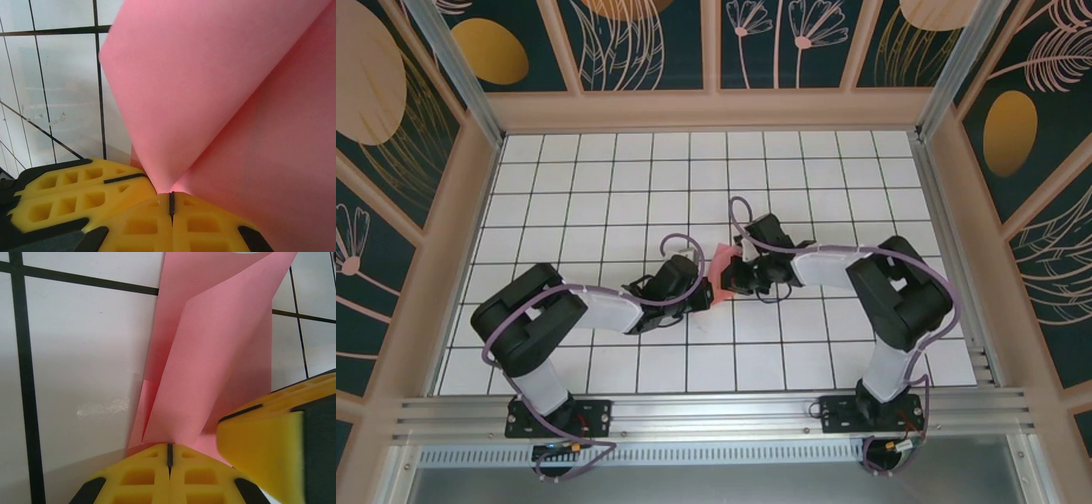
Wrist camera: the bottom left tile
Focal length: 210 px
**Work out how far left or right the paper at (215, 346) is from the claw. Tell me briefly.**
3 centimeters right, roughly.

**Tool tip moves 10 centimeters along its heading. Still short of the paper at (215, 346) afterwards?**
no

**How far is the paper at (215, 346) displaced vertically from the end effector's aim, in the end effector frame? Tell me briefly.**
Roughly 4 centimeters up.

